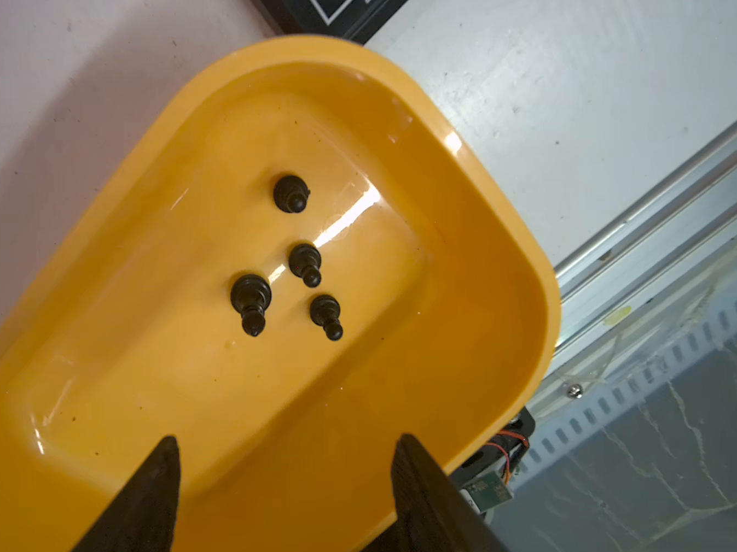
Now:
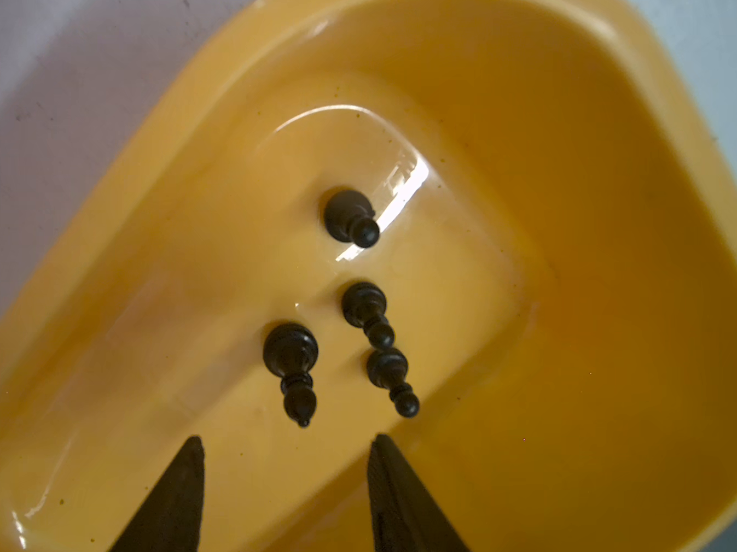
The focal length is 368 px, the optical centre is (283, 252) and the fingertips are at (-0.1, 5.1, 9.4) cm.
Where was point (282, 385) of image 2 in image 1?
[242, 314]
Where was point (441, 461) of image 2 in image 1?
[371, 384]
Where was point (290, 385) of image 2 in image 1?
[247, 311]
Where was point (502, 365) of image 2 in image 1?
[413, 310]
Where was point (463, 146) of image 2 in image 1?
[369, 147]
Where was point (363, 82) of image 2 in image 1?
[297, 100]
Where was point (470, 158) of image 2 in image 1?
[375, 155]
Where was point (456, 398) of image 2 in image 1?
[381, 338]
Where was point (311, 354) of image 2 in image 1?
[266, 297]
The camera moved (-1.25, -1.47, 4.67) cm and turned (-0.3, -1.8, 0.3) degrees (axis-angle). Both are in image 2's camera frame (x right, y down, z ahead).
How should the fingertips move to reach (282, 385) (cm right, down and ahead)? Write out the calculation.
Match in image 1: (242, 314)
Lens distortion: small
Corrected for the turn = (242, 314) rotated by (0.3, 1.8, -0.3) degrees = (254, 312)
Disparity in y = 312 - 385 = -73 px
Pixels from centre = 312 - 252 = 60 px
Depth = (focal length · move down - pixels from centre · move ahead) / disparity = (368 · (-1.47) - 60 · 4.67) / (-73) = (-540.96 - 280.2) / (-73) = -821.16 / (-73) = 11.2 cm
Right of the camera ≈ 0.0 cm
Down from the camera ≈ 3.8 cm
From the fingertips = (right, down, depth) - fingertips = (0.0, 3.8, 11.2) - (-0.1, 5.1, 9.4) = (0.1, -1.3, 1.8) cm
Is that point where the fingertips would close? no
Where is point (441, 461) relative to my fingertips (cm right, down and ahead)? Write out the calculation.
Match in image 1: (371, 384)
Lens distortion: small
Corrected for the turn = (371, 384) rotated by (0.3, 1.8, -0.3) degrees = (384, 382)
Disparity in y = 382 - 461 = -79 px
Pixels from centre = 382 - 252 = 130 px
Depth = (focal length · move down - pixels from centre · move ahead) / disparity = (368 · (-1.47) - 130 · 4.67) / (-79) = (-540.96 - 607.1) / (-79) = -1148.06 / (-79) = 14.5 cm
Right of the camera ≈ 6.3 cm
Down from the camera ≈ 7.7 cm
From the fingertips = (right, down, depth) - fingertips = (6.3, 7.7, 14.5) - (-0.1, 5.1, 9.4) = (6.4, 2.6, 5.1) cm
Is that point where the fingertips would close? no
